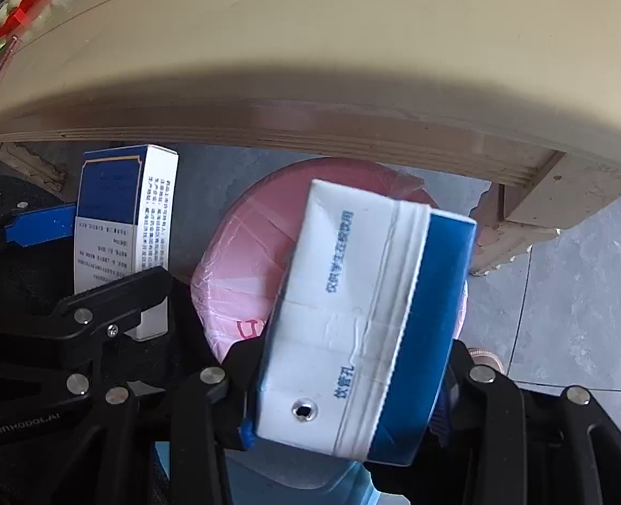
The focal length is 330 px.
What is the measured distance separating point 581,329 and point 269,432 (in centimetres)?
63.3

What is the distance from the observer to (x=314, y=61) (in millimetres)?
127

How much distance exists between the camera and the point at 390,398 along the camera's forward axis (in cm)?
6.9

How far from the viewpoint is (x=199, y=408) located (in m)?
0.067

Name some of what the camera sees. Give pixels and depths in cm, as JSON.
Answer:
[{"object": "table leg", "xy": [518, 211], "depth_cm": 22.5}]

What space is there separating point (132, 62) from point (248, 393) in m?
0.200

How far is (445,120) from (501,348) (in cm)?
49.6

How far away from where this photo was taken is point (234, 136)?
9.63 inches

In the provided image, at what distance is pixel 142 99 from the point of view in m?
0.174

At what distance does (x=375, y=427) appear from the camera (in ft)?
0.226

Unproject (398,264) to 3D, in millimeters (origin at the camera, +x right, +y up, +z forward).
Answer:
(19, -3, 69)

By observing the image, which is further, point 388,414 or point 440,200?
point 440,200

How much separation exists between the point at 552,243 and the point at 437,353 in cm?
59.3

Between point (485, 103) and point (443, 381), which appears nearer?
point (443, 381)

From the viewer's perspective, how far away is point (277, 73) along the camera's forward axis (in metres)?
0.134

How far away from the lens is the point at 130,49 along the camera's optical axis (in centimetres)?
16.7

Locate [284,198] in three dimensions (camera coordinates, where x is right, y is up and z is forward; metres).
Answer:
(-0.030, 0.060, 0.365)

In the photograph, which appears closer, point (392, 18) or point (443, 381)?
point (443, 381)
